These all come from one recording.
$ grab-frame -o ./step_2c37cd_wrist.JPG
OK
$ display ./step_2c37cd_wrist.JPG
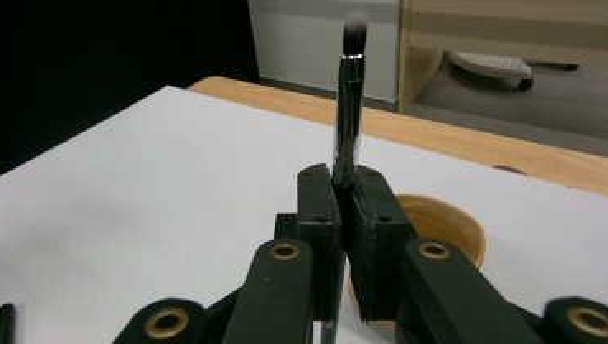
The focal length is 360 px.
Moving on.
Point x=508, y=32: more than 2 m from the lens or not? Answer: no
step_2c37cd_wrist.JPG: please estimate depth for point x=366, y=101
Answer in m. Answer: about 1.64 m
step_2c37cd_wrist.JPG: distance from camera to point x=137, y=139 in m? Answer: about 0.50 m
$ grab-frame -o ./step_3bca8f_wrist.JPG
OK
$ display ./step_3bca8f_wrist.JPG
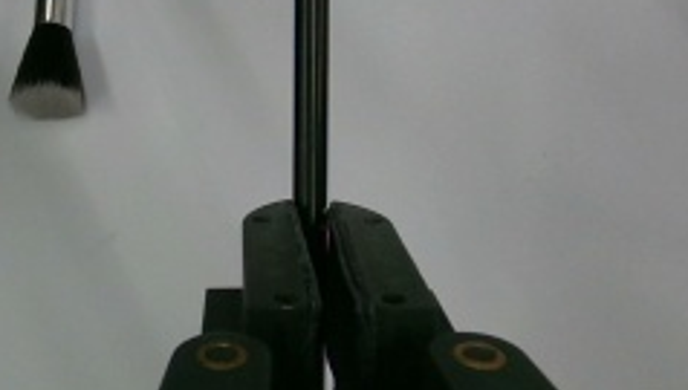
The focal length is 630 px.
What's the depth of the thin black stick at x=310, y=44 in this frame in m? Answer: about 0.09 m
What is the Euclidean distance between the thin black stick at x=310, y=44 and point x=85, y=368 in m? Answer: about 0.14 m
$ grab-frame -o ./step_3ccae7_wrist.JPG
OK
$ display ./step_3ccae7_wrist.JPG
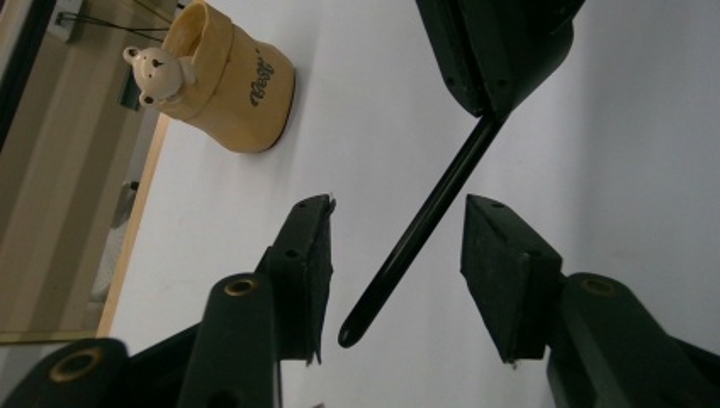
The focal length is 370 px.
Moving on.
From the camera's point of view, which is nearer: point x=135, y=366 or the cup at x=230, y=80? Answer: point x=135, y=366
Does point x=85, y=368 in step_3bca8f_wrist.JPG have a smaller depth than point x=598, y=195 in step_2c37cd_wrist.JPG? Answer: yes
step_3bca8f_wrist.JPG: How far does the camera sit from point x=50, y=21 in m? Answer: about 0.21 m
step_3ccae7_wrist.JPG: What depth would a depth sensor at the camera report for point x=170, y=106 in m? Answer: about 0.23 m
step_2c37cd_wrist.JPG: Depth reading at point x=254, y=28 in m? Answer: about 1.70 m
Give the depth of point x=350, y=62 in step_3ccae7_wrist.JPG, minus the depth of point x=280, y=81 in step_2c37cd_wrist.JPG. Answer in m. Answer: -1.56 m
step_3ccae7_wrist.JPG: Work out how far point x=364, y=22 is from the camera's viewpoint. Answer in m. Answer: about 0.25 m
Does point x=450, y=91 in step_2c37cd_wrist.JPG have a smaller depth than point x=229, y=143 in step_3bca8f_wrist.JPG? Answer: no
